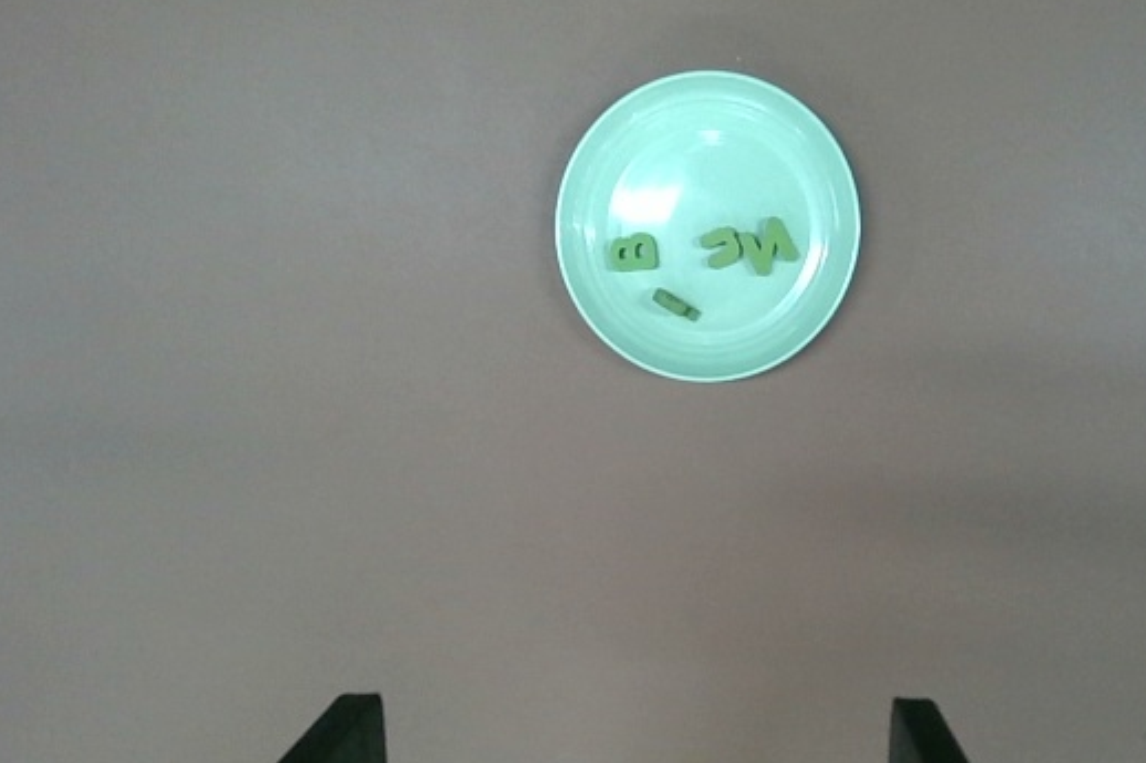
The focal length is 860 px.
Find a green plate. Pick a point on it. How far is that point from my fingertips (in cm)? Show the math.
Where the fingertips would meet: at (636, 747), depth ≈ 16.4 cm
Green plate: at (706, 153), depth ≈ 57.2 cm
Ahead = object depth - fingertip depth = 57.2 - 16.4 = 40.8 cm
Right of the fingertips ≈ 2.1 cm
Down from the fingertips ≈ -24.2 cm
Distance = sqrt(ahead^2 + right^2 + down^2) = sqrt(40.8^2 + 2.1^2 + (-24.2)^2) = 47.5 cm
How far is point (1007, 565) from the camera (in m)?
0.618
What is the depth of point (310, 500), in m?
0.638
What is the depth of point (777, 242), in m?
0.575
